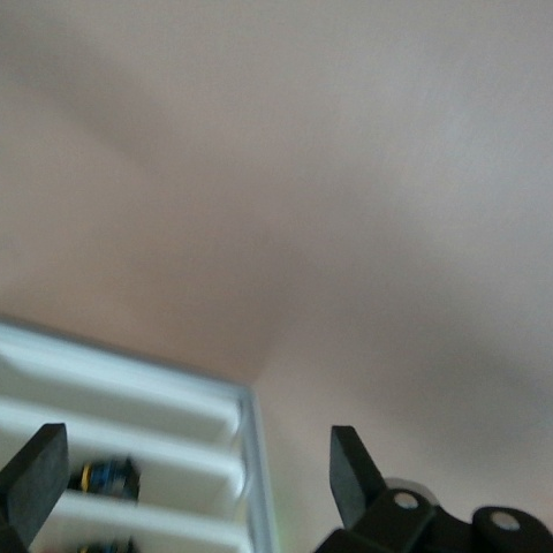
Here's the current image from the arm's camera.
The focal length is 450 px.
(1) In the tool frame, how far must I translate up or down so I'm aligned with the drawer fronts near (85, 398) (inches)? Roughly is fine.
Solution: Down: 3 inches
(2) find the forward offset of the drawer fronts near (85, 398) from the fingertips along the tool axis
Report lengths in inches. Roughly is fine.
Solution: About 10 inches
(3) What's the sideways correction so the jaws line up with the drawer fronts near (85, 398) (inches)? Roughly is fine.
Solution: Left: 5 inches
